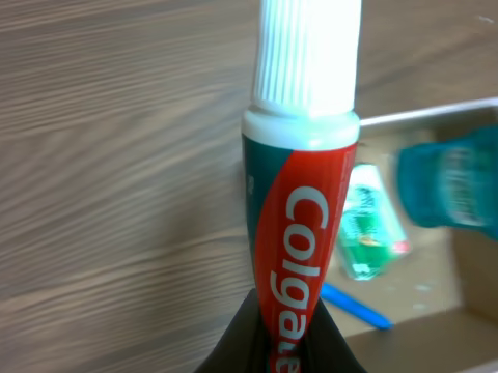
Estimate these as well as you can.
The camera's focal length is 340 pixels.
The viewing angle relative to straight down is 4 deg.
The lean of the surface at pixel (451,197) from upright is 1 deg.
